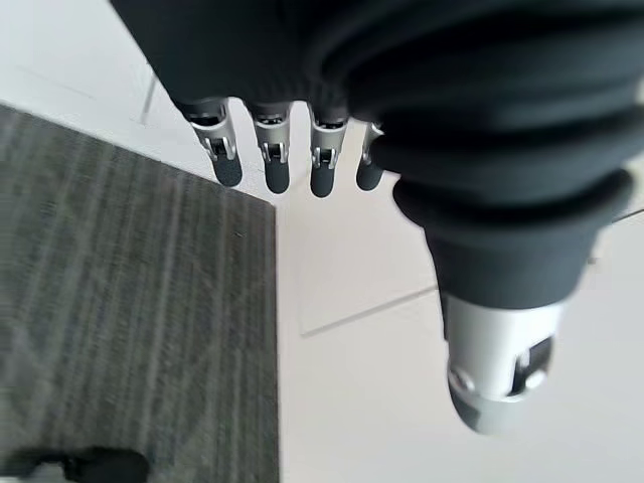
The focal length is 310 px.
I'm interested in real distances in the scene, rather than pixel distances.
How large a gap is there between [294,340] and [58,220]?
0.500 meters

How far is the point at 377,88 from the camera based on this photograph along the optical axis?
0.054 meters

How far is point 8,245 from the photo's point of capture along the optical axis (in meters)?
0.503

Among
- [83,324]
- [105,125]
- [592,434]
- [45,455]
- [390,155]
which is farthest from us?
[105,125]

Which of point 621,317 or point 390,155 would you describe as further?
point 621,317

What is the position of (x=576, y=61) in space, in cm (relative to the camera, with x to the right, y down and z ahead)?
(3.0, -2.4, 3.8)

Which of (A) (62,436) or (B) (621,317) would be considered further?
(A) (62,436)

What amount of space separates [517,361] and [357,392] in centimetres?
49.1

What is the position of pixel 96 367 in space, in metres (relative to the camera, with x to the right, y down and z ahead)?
(-0.382, 0.180, 0.511)

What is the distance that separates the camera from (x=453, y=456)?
0.370 meters

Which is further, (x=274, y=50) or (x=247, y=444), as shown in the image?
(x=247, y=444)

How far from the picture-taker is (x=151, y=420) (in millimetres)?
530

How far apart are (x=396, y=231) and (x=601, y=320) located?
29.1 centimetres

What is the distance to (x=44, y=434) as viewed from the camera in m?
0.444

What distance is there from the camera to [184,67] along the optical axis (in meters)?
0.072

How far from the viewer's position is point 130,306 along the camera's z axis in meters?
0.578

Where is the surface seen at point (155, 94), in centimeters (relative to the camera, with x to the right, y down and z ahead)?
(-34.3, -32.5, 61.8)

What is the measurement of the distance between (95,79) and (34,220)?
0.934ft

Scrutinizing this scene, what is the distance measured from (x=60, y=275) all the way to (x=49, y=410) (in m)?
0.214

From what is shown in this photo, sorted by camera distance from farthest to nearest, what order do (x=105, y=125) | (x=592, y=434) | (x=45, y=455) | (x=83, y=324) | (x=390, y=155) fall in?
(x=105, y=125) → (x=83, y=324) → (x=45, y=455) → (x=592, y=434) → (x=390, y=155)

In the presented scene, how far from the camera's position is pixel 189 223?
28.25 inches

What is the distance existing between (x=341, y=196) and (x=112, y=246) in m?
0.464

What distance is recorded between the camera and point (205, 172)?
2.673ft
